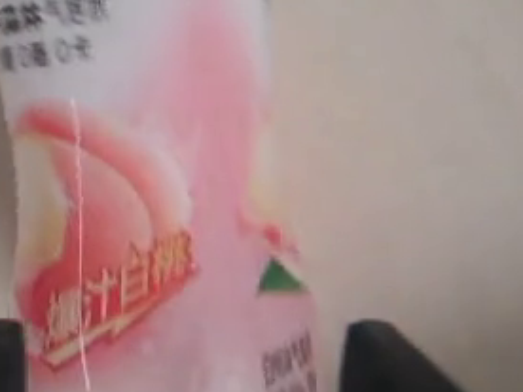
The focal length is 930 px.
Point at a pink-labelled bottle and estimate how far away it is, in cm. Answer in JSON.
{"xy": [126, 188], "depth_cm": 17.8}
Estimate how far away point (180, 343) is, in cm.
17.7
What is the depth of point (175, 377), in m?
0.177
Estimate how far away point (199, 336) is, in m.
0.178
